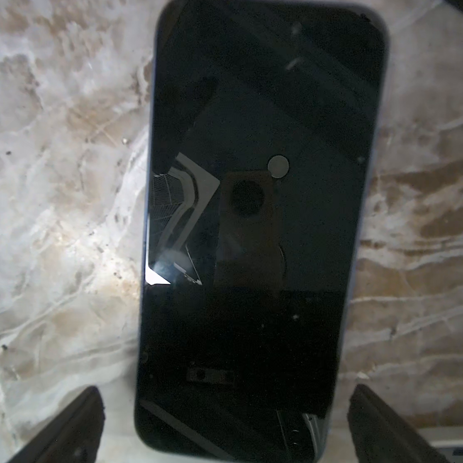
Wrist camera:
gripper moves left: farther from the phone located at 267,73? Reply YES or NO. YES
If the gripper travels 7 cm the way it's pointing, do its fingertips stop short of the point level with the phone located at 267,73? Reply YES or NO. NO
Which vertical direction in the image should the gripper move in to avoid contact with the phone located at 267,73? down
